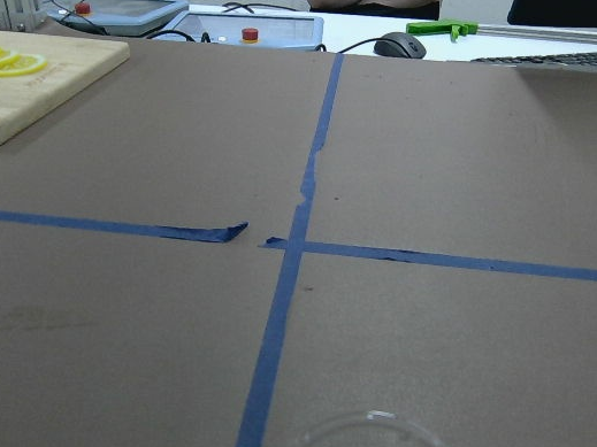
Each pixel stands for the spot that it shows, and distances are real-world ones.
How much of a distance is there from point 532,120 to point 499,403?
1.131 feet

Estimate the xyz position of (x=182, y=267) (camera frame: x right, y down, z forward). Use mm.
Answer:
(-64, 24, 295)

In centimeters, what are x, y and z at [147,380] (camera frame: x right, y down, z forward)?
(-6.5, 6.8, 23.1)

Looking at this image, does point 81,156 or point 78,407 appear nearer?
point 78,407

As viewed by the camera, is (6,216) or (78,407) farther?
(6,216)

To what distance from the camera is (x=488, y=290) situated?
0.950 feet

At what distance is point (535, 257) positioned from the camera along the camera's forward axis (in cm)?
31.5

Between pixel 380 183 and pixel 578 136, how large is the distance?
8.37 inches

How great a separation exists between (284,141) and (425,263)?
177 mm

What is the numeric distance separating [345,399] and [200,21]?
963 millimetres

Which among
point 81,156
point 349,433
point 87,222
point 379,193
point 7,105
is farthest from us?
point 7,105

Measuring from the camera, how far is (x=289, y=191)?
369 mm

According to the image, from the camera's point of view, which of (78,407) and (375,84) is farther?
(375,84)

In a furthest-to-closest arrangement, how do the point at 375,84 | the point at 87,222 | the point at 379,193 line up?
the point at 375,84 → the point at 379,193 → the point at 87,222

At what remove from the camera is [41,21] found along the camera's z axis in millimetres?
647

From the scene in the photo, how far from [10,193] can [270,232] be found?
0.577 feet

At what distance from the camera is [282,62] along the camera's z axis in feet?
1.997

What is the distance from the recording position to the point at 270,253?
308 mm

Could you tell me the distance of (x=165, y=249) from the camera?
1.010 feet

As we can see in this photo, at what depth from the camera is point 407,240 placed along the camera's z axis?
325mm

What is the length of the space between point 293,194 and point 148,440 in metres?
0.196

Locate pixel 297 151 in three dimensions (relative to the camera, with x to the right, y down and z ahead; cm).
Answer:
(-0.1, -5.8, 42.1)

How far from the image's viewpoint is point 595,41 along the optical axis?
3.643 feet
